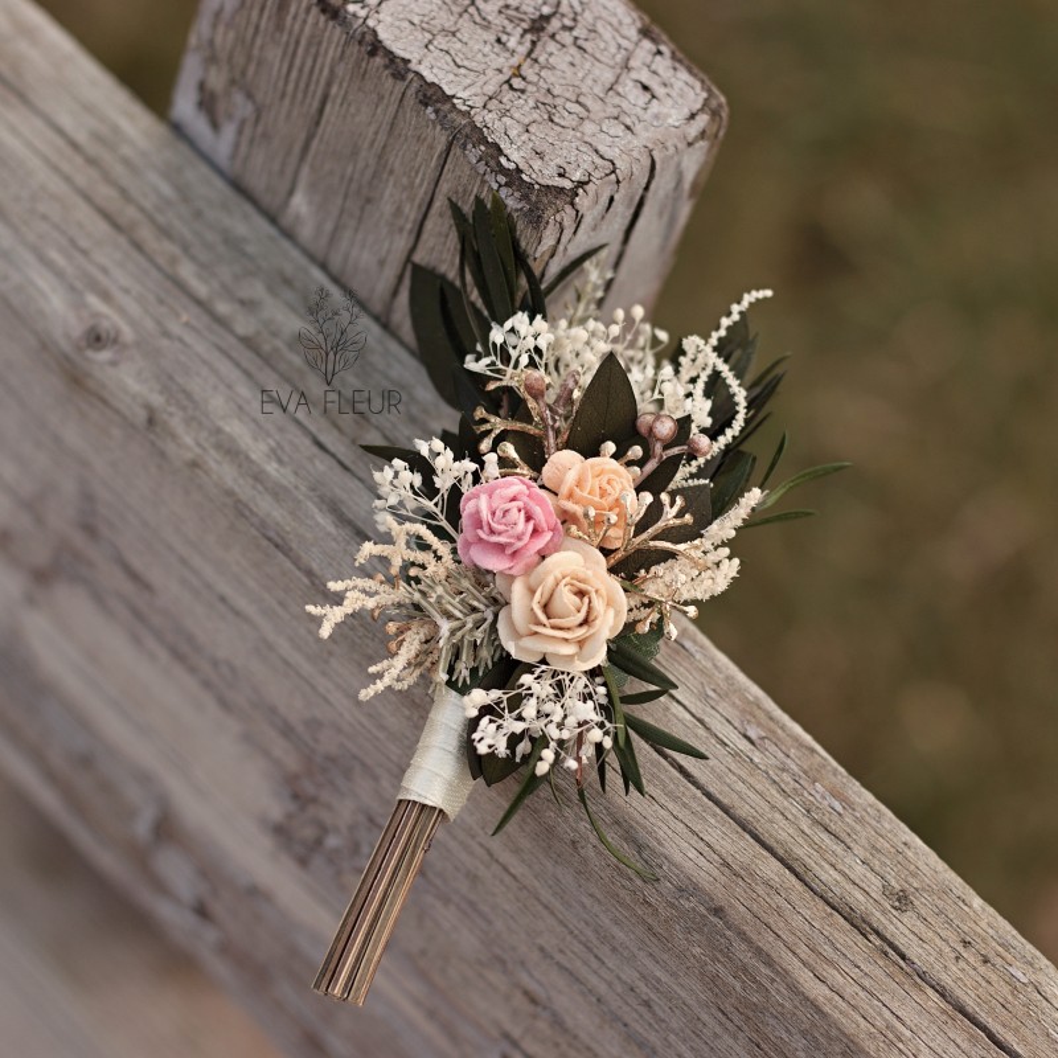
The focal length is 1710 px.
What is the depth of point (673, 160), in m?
0.350
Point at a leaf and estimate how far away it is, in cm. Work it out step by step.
Position in the image: (433, 332)
Edges: (418, 265), (452, 406)
Span in the image = sqrt((452 - 418)^2 + (406 - 265)^2) = 145 px
Real span: about 3.0 cm
Depth = focal length * real span / span in the image = 1710 * 3.0 / 145 = 35.4 cm
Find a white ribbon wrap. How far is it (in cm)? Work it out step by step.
Position in the image: (441, 758)
Edges: (434, 807), (450, 689)
Span in the image = sqrt((450 - 434)^2 + (807 - 689)^2) = 119 px
Real span: about 2.2 cm
Depth = focal length * real span / span in the image = 1710 * 2.2 / 119 = 31.6 cm
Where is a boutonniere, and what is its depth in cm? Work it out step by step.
Position in the image: (546, 541)
Edges: (361, 997), (599, 257)
Span in the image = sqrt((599 - 361)^2 + (997 - 257)^2) = 777 px
Real span: about 14.5 cm
Depth = focal length * real span / span in the image = 1710 * 14.5 / 777 = 31.9 cm
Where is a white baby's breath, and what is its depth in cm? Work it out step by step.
Position in the image: (544, 717)
Edges: (468, 717), (609, 720)
Span in the image = sqrt((609 - 468)^2 + (720 - 717)^2) = 141 px
Real span: about 2.5 cm
Depth = focal length * real span / span in the image = 1710 * 2.5 / 141 = 30.3 cm
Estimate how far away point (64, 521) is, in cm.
41.3
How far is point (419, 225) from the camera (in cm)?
35.5
